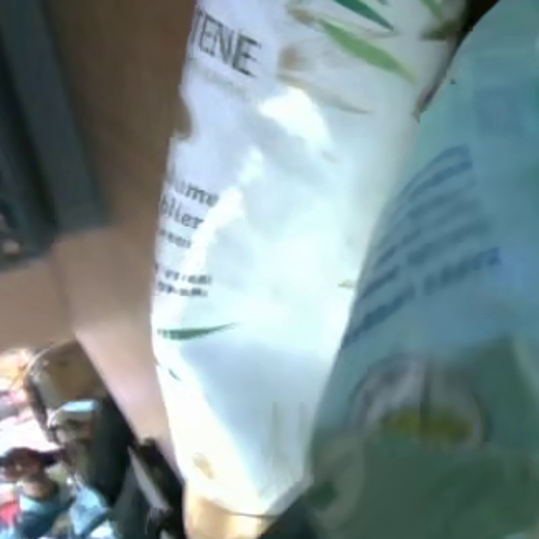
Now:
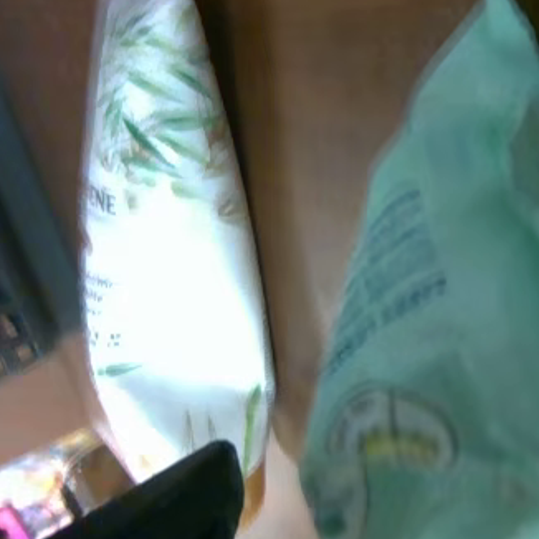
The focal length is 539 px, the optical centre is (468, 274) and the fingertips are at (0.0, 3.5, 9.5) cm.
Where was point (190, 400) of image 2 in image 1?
[282, 386]
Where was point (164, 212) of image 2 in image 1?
[340, 87]
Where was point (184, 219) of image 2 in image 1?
[367, 106]
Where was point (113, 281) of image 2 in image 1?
[218, 196]
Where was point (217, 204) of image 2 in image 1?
[422, 89]
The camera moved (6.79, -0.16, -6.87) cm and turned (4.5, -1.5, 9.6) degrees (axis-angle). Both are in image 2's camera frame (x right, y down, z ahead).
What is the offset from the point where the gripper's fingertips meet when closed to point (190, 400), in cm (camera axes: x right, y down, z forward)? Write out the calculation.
Same point in image 1: (282, 386)
Lens distortion: small
Corrected for the turn = (282, 386) rotated by (-4.5, 1.5, -9.6) degrees = (319, 459)
Parallax in x = 319 - 190 = 129 px
Pixels from centre = 319 - 468 = -149 px
Depth = (focal length * move right - pixels from centre * move ahead) / parallax = (539 * 6.79 - (-149) * (-6.87)) / 129 = (3659.81 - 1023.63) / 129 = 2636.18 / 129 = 20.4 cm
Right of the camera = (x - centre x) * depth / focal length = (190 - 468) * 20.4 / 539 = -10.5 cm
Down from the camera = (y - centre y) * depth / focal length = (400 - 274) * 20.4 / 539 = 4.8 cm
From the fingertips = (right, down, depth) - fingertips = (-10.5, 4.8, 20.4) - (0.0, 3.5, 9.5) = (-10.5, 1.3, 10.9) cm
If I closed now, would that point be between the fingertips? no
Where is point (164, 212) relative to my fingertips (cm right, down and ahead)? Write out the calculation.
Same point in image 1: (340, 87)
Lens distortion: small
Corrected for the turn = (340, 87) rotated by (-4.5, 1.5, -9.6) degrees = (332, 156)
Parallax in x = 332 - 164 = 168 px
Pixels from centre = 332 - 468 = -136 px
Depth = (focal length * move right - pixels from centre * move ahead) / parallax = (539 * 6.79 - (-136) * (-6.87)) / 168 = (3659.81 - 934.32) / 168 = 2725.49 / 168 = 16.2 cm
Right of the camera = (x - centre x) * depth / focal length = (164 - 468) * 16.2 / 539 = -9.1 cm
Down from the camera = (y - centre y) * depth / focal length = (212 - 274) * 16.2 / 539 = -1.9 cm
From the fingertips = (right, down, depth) - fingertips = (-9.1, -1.9, 16.2) - (0.0, 3.5, 9.5) = (-9.1, -5.4, 6.7) cm
If I closed now, would that point be between the fingertips? no
